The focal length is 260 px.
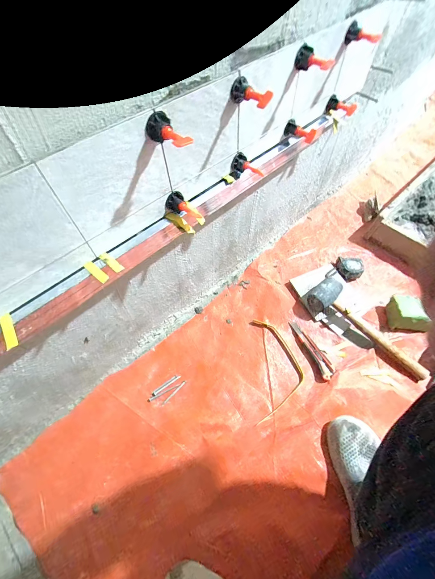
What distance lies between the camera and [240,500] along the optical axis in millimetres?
527

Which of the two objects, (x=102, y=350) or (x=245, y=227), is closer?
(x=102, y=350)

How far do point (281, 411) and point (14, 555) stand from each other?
593 mm

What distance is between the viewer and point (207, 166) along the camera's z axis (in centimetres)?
43.1

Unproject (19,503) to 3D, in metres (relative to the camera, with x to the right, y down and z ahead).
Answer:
(-0.408, 0.442, 0.540)

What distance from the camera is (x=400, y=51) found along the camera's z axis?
0.705 metres

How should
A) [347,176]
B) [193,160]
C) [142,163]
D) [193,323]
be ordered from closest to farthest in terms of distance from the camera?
1. [142,163]
2. [193,160]
3. [193,323]
4. [347,176]

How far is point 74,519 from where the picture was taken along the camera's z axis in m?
0.525

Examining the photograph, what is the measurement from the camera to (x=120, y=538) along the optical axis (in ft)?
1.668

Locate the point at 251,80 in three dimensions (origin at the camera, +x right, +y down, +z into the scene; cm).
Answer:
(5.0, -31.2, 38.9)

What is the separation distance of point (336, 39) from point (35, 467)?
1.035m

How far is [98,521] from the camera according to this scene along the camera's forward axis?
1.714ft

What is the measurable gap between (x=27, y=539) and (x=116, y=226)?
0.638 metres

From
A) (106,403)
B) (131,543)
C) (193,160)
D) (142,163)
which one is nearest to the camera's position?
(142,163)

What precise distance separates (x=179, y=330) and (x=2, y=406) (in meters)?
0.393

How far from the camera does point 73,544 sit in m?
0.505

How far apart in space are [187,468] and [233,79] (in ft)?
2.318

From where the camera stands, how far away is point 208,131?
0.391m

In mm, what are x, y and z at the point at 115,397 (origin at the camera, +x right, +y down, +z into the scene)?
(-247, 260, 630)

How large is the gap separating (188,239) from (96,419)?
1.544 ft

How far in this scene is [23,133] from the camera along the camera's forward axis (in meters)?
0.262

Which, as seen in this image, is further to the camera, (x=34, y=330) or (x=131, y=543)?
(x=131, y=543)

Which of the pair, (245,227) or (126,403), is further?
(245,227)
